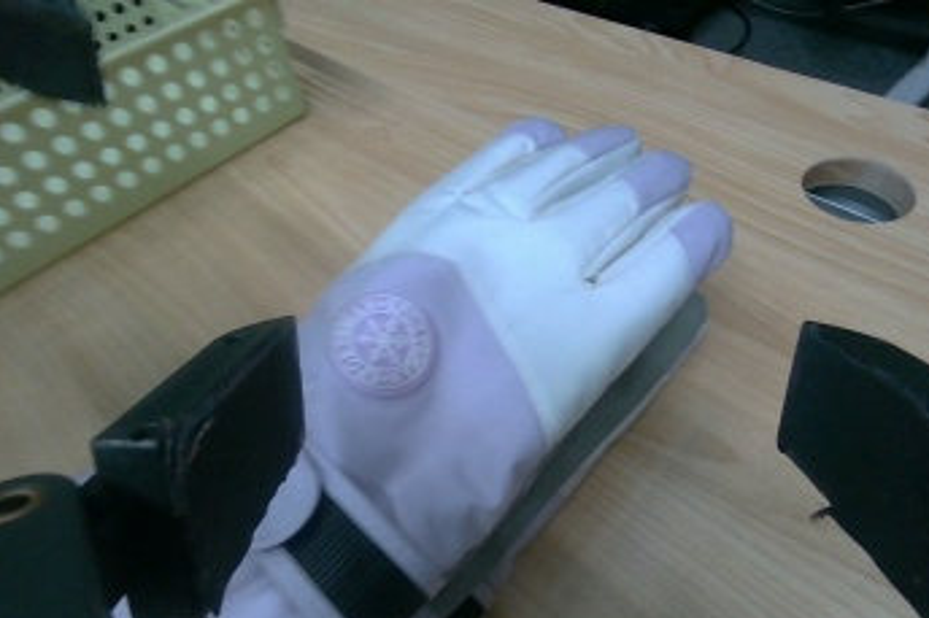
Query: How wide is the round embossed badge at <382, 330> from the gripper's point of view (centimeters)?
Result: In reality, the round embossed badge at <382, 330> is 2.7 centimeters wide.
